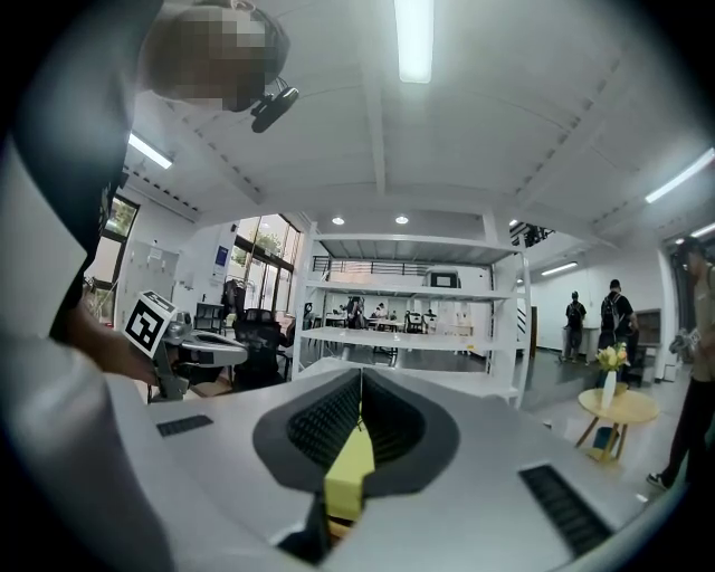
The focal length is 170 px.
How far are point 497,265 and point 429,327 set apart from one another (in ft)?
14.602

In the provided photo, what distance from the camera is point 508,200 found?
1693 mm

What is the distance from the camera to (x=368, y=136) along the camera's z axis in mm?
1335

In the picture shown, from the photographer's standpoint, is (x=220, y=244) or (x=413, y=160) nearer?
(x=413, y=160)

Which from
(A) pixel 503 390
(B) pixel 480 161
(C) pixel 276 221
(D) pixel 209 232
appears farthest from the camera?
(C) pixel 276 221

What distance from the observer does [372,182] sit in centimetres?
201.1

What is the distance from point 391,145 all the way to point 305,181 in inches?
48.34

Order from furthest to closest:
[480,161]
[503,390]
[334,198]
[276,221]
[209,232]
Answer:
[276,221] → [209,232] → [334,198] → [480,161] → [503,390]

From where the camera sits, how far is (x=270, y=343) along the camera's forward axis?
68.44 inches

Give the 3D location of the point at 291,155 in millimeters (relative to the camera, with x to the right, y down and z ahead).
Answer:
(-809, -1505, 1572)

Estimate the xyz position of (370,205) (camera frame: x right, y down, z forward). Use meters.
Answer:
(0.116, -1.063, 2.067)

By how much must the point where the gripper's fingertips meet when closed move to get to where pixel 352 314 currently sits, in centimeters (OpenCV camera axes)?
(-22.3, 66.4, 417.6)

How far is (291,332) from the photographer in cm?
267.8

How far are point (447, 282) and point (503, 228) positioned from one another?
123.5cm

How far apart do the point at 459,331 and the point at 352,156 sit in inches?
174.84

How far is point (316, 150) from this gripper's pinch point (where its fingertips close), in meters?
2.142

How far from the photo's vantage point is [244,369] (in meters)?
1.486

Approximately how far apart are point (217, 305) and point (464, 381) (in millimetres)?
4825

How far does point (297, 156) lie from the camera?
1592 mm

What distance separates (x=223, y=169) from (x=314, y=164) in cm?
118.7

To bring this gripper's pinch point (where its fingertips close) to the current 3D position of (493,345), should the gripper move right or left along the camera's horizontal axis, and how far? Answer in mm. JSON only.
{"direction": "right", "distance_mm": 1052}

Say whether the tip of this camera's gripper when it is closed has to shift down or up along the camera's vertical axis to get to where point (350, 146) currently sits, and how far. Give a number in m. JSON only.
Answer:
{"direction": "up", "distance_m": 1.514}

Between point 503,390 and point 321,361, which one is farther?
point 321,361

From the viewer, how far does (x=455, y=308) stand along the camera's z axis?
14.878ft

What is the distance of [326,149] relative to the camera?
1.501 meters

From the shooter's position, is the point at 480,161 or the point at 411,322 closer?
the point at 480,161

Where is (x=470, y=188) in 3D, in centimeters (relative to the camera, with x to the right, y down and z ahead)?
(143.8, -129.5, 180.6)
